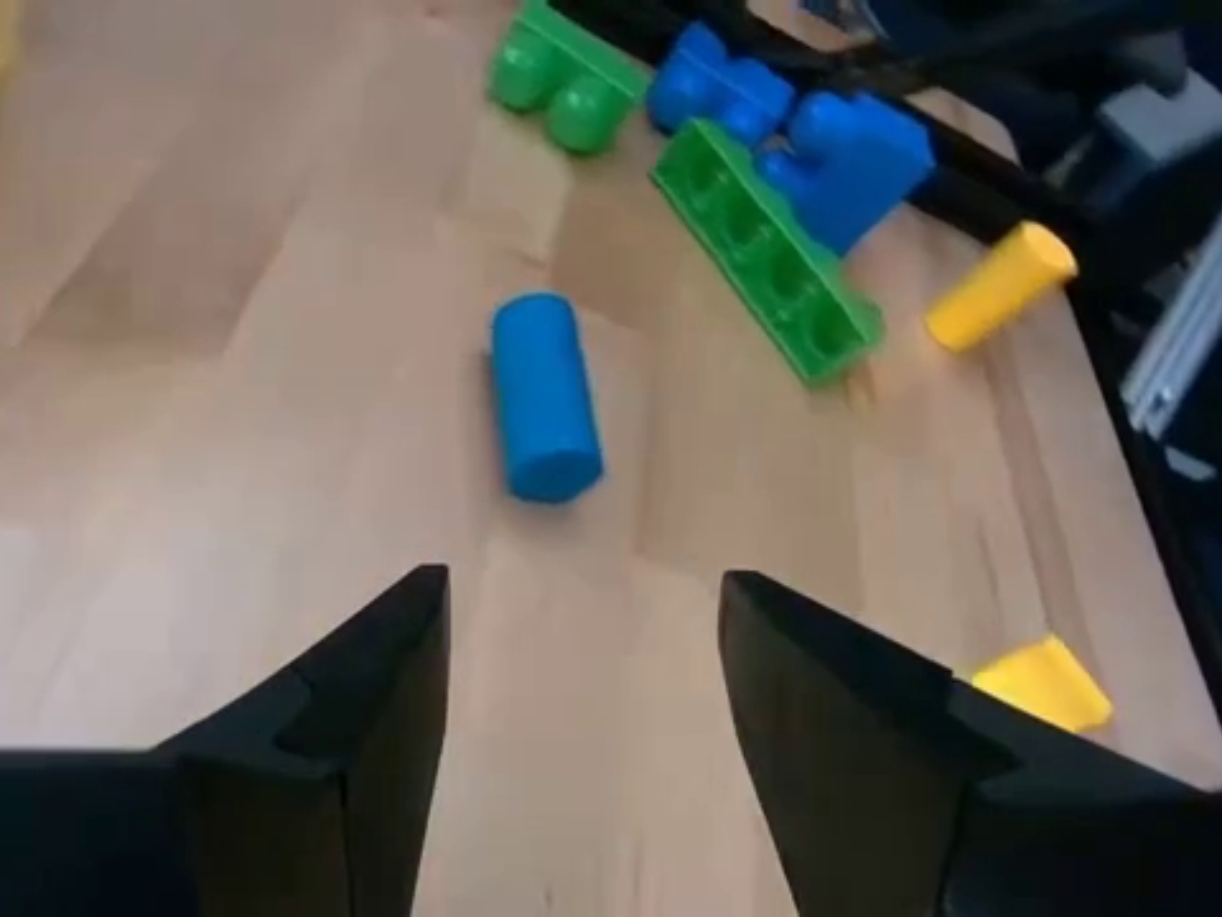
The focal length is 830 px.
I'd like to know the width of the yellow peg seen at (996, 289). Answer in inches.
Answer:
Around 1.2in.
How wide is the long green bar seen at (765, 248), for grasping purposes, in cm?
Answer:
Around 3.6cm.
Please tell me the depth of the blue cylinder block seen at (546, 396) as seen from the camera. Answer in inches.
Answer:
Around 9.7in.
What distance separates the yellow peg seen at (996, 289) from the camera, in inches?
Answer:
Around 15.0in.
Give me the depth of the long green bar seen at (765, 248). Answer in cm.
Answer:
Around 34.6cm.
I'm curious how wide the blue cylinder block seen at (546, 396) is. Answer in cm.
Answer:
Around 2.9cm.
